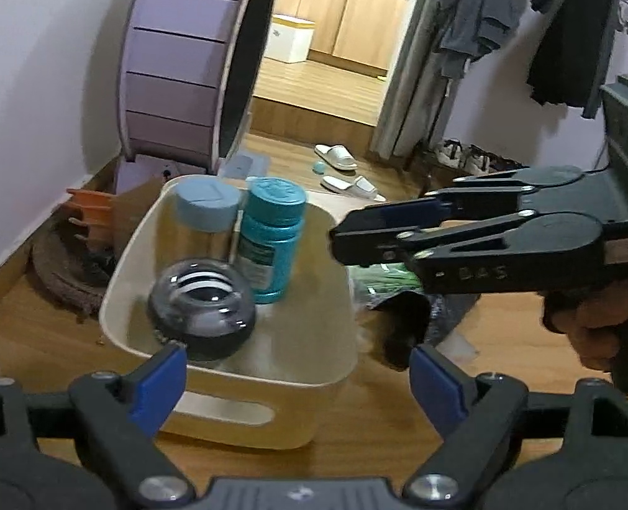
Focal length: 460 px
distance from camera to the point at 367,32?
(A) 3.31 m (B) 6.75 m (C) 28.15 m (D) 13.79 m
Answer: (A) 3.31 m
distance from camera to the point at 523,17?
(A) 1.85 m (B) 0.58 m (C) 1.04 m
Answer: (A) 1.85 m
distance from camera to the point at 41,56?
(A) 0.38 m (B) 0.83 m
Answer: (B) 0.83 m
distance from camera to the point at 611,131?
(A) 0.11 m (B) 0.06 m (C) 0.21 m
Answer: (C) 0.21 m
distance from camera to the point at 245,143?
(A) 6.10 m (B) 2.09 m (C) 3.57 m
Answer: (B) 2.09 m
